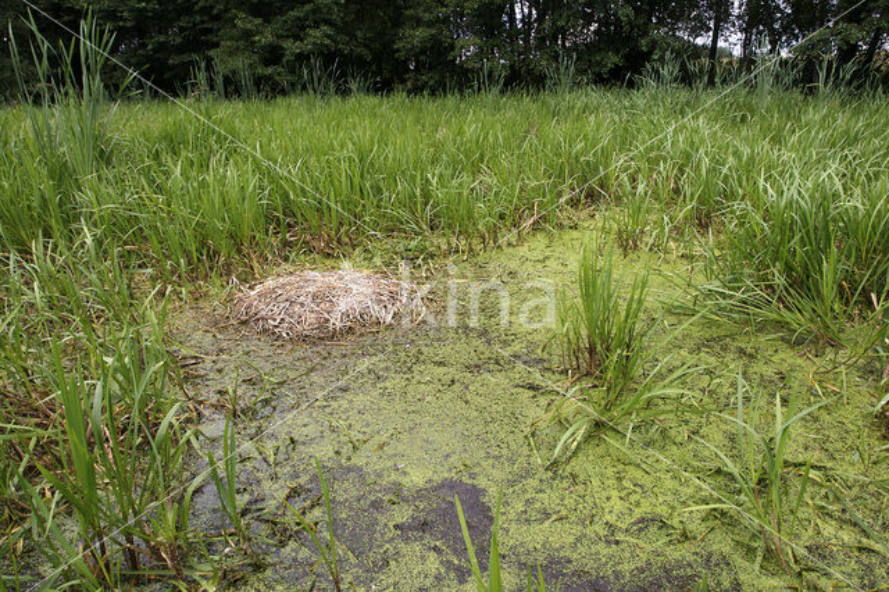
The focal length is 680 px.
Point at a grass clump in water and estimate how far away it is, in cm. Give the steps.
Pixel: (604, 355)
Endpoints: (599, 430), (610, 252)
Apparent size = √((610 − 599)² + (430 − 252)²) = 178 px
Actual size ≈ 72.7 cm
Distance = focal length × actual size / apparent size = 680 × 72.7 / 178 = 277.7 cm
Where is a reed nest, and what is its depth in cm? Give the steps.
Pixel: (327, 303)
Endpoints: (234, 309), (421, 299)
Apparent size = √((421 − 234)² + (309 − 299)²) = 187 px
Actual size ≈ 97.1 cm
Distance = focal length × actual size / apparent size = 680 × 97.1 / 187 = 353.1 cm
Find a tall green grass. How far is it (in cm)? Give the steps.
Pixel: (767, 475)
Endpoints: (739, 375), (788, 573)
Apparent size = √((788 − 739)² + (573 − 375)²) = 204 px
Actual size ≈ 64.8 cm
Distance = focal length × actual size / apparent size = 680 × 64.8 / 204 = 216.0 cm
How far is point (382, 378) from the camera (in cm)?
297.5
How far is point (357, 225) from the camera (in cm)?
434.6
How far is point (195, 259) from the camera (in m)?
3.745
